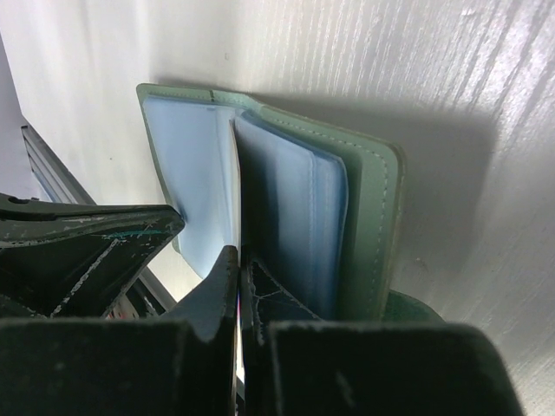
Query: Hey, which is nearer the camera, the point at [532, 299] or the point at [208, 222]?
Result: The point at [532, 299]
Query: For this image, is the holder @ [368, 199] less than 70 mm away from the camera? Answer yes or no.
Result: No
Query: Are the camera and the point at [150, 269] separated by more than 200 mm? Answer yes or no.
Result: Yes
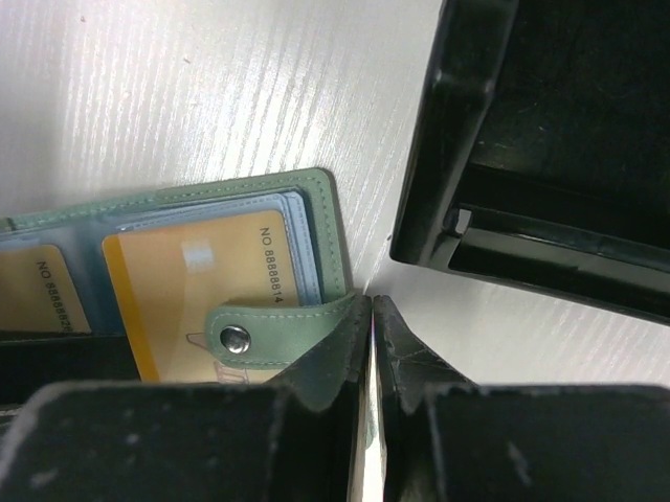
Query: Hey, which is nearer the camera, the point at [542, 121] or the point at [26, 40]?
Result: The point at [542, 121]
Query: For this image, is the card holder @ [195, 199] less than 60 mm away from the camera? Answer yes or no.
Result: No
Query: Are the camera and the credit cards @ [200, 277] separated by more than 100 mm? Answer yes or no.
Result: Yes
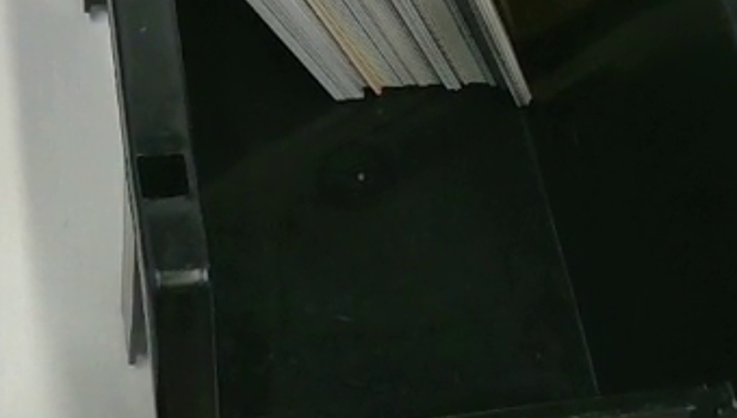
Query: Hey, which is nearer the camera, the point at [165, 410] or the point at [703, 217]?
Result: The point at [165, 410]
Query: For this image, is the point at [562, 109] less than 200 mm away from the camera? Answer yes or no.
Result: No
Query: Are the camera and the black box @ [178, 239] separated by more than 300 mm? Answer yes or no.
Result: No
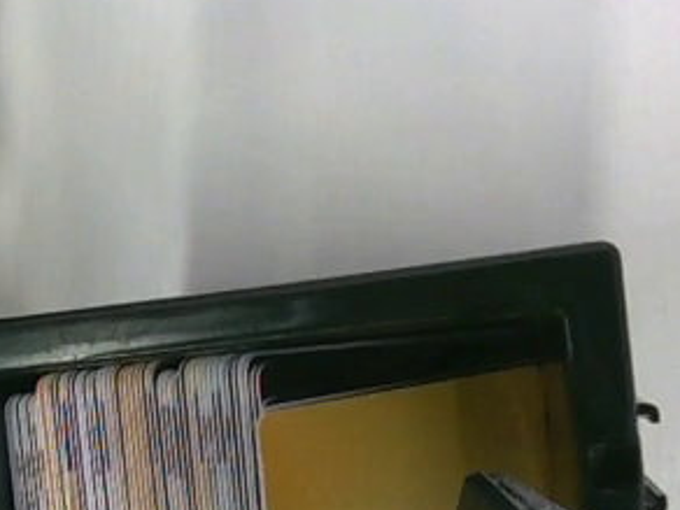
Query: Hey, which is nearer the camera, the point at [397, 61] or the point at [529, 366]?
Result: The point at [529, 366]
Query: For this image, is the black box @ [285, 294] less than 300 mm away from the camera? Answer yes or no.
Result: Yes
Query: Are the camera and the point at [19, 357] separated by more than 90 mm? Answer yes or no.
Result: Yes
